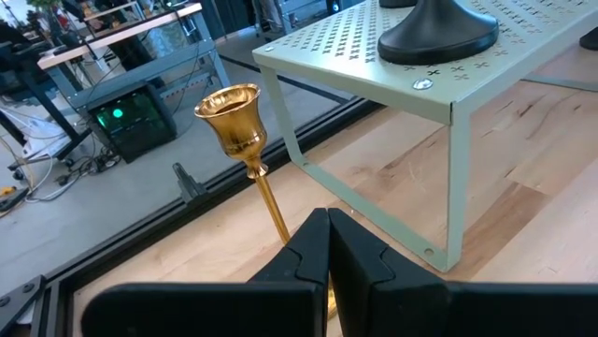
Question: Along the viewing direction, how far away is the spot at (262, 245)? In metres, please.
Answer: 0.305

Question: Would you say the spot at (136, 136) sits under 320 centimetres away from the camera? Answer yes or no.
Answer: yes

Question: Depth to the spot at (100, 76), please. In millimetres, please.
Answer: 2366

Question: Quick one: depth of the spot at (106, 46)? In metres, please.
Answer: 2.236

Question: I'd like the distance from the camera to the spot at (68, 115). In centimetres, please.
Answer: 269.7

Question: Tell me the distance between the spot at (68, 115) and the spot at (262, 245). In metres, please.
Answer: 3.205

